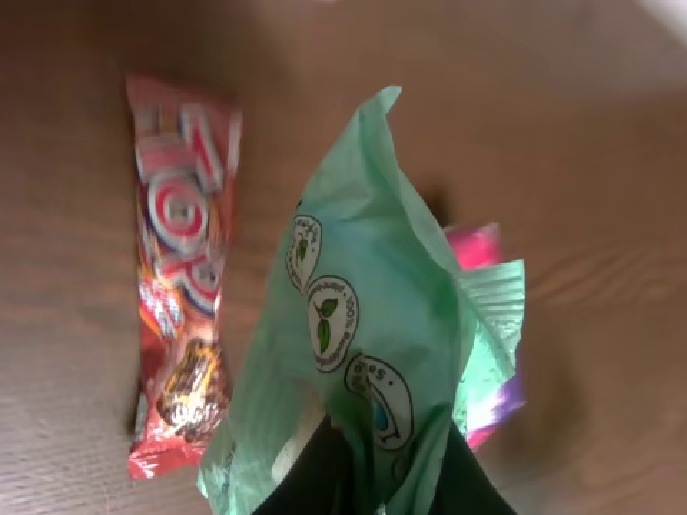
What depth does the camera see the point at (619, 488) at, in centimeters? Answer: approx. 59.0 cm
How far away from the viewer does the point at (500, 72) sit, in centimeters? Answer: approx. 39.3 cm
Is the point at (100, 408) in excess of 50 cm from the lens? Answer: no
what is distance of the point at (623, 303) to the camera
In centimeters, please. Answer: approx. 56.8 cm
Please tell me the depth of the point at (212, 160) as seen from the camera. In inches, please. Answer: approx. 10.0 in
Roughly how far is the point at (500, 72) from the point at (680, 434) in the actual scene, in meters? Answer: approx. 0.662 m
